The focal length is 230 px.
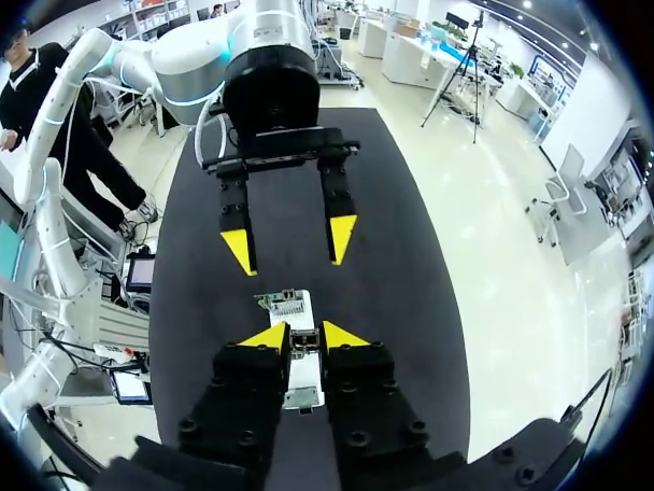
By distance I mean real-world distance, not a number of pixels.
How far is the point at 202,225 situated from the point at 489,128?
11.100ft

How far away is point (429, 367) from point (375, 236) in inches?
12.06

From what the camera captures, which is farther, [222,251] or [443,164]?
[443,164]

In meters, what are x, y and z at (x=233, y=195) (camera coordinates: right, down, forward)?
(-0.073, -0.040, 0.166)

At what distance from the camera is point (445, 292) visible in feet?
1.456

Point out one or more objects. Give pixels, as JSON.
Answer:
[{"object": "module", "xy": [302, 349]}]

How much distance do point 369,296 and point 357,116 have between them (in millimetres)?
595

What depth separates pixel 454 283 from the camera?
49.57 inches

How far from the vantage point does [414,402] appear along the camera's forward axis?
345 millimetres

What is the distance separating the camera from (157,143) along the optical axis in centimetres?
167.8

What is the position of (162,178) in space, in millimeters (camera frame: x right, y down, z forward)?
(-1367, -567, 1485)

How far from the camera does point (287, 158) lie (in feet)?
0.574

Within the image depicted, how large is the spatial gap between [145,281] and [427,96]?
11.145 ft

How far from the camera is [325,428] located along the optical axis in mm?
321

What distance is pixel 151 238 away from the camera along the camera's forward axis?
1.247 metres

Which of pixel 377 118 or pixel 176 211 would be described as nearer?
pixel 176 211

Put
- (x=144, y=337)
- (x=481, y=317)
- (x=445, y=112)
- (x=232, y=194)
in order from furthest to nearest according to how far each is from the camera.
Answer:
(x=445, y=112)
(x=481, y=317)
(x=144, y=337)
(x=232, y=194)

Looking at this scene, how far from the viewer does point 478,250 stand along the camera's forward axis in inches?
54.01
